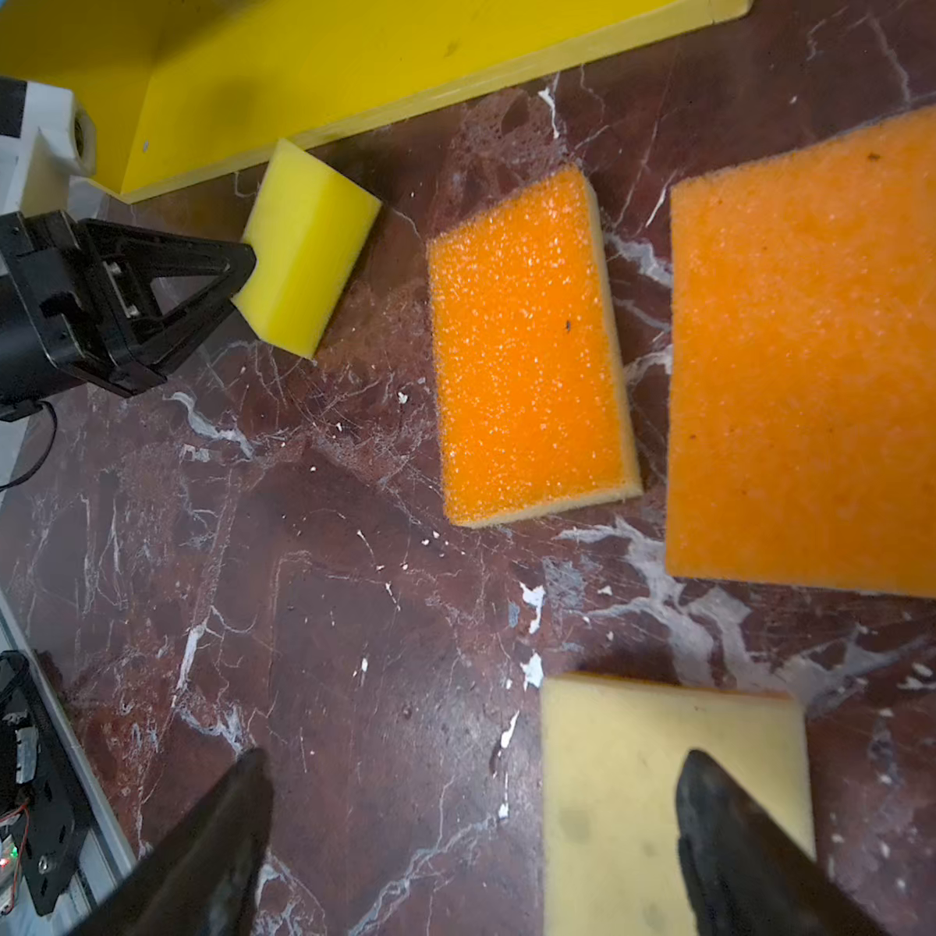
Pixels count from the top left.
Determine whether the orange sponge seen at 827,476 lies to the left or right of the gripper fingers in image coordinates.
Right
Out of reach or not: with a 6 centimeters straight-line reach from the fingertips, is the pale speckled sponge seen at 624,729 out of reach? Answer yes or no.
Yes
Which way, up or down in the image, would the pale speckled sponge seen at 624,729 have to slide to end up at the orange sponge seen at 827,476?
Up
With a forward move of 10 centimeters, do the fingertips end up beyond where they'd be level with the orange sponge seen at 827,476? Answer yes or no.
Yes
